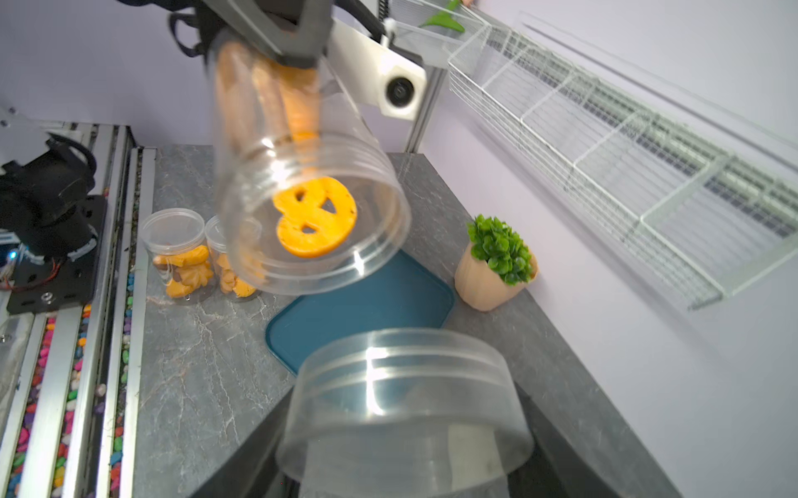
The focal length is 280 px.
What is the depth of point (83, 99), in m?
0.534
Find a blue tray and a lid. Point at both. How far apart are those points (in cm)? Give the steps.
Blue tray: pixel (400, 296), depth ≈ 53.3 cm
Lid: pixel (173, 229), depth ≈ 34.6 cm
Offset in the image plane ≈ 30.3 cm
Depth offset = 53.3 - 34.6 = 18.7 cm
Total distance = √(offset in the image plane² + depth offset²) = √(30.3² + 18.7²) = 35.6 cm
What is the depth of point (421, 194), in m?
0.788
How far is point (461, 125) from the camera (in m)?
0.785
